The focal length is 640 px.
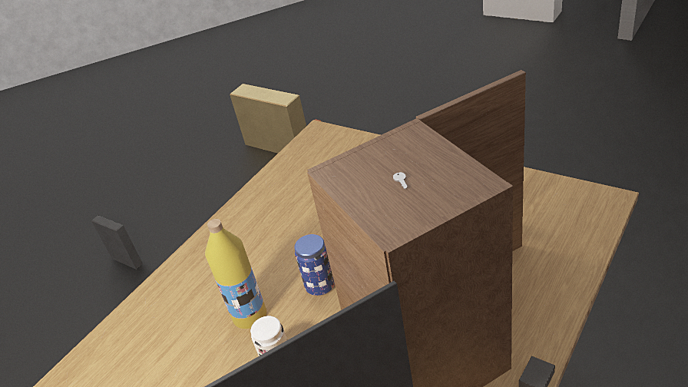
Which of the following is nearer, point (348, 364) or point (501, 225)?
point (348, 364)

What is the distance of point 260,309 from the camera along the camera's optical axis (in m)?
1.567

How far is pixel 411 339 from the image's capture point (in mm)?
1132

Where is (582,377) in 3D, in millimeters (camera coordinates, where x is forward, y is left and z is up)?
(2046, -758, -584)

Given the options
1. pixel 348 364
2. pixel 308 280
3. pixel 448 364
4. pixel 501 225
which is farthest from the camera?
pixel 308 280

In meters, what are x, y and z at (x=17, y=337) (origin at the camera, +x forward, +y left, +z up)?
(2.576, 1.307, -0.576)

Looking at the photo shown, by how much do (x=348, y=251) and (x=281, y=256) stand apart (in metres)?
0.619

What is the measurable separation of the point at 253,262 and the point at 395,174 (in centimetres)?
74.4

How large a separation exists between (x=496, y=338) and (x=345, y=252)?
1.188ft

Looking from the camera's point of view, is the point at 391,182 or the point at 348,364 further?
the point at 391,182

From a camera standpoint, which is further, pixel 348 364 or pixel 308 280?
pixel 308 280

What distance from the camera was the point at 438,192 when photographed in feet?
3.523

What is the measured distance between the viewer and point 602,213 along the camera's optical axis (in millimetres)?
1683

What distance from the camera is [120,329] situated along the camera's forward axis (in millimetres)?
1639

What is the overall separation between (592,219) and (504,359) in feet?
1.757

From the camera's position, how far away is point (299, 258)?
1.549 metres

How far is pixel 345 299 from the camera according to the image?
134.3 centimetres

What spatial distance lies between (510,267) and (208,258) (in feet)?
2.174

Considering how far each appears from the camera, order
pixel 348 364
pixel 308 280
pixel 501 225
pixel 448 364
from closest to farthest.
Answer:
1. pixel 348 364
2. pixel 501 225
3. pixel 448 364
4. pixel 308 280

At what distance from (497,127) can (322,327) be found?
0.644 metres

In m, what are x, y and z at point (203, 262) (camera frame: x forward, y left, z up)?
(1.781, 0.388, -0.192)

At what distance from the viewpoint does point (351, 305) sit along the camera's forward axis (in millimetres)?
966

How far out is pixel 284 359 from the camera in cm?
94.3
